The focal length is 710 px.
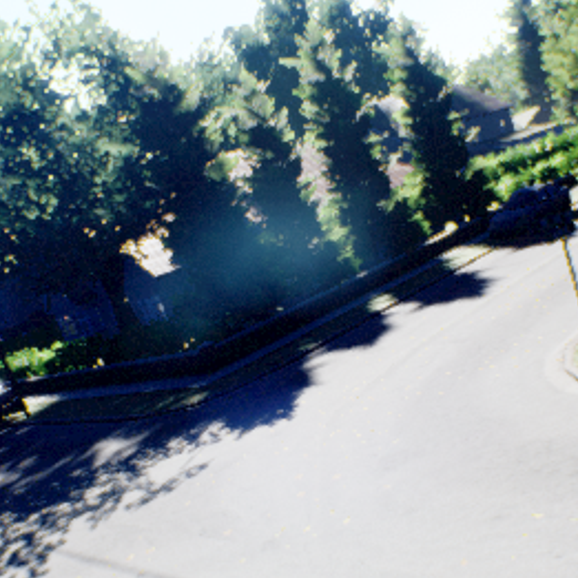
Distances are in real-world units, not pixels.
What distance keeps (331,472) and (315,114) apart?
22.1 metres

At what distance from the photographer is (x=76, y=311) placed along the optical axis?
1842 inches

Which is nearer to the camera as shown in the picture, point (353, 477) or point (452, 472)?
point (452, 472)

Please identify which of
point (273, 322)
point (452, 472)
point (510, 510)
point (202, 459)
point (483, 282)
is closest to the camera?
point (510, 510)

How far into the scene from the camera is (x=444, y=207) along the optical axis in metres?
35.2

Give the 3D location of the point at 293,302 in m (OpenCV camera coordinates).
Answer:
(0.21, 0.72, 32.15)

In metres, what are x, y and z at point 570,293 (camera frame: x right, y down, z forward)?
(6.65, 0.16, 16.69)

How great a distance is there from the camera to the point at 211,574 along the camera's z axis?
8658mm

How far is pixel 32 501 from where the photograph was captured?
14.9 metres

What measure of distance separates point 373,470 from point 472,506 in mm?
2272

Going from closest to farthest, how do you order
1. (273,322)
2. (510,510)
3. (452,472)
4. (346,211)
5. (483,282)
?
(510,510) < (452,472) < (483,282) < (273,322) < (346,211)

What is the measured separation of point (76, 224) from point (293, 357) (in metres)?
9.56

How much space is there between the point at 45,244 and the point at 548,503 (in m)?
22.0

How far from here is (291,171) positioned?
2690cm

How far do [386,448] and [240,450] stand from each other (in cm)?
359

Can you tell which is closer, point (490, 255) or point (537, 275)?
point (537, 275)

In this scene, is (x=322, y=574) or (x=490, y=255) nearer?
(x=322, y=574)

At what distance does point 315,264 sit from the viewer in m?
27.5

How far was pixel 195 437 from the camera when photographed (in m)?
15.5

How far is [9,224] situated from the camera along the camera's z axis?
88.3 ft

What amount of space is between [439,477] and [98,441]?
38.8 ft

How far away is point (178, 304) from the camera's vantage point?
83.4 ft

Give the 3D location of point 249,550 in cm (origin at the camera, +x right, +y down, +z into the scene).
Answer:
(-52, 343, 898)
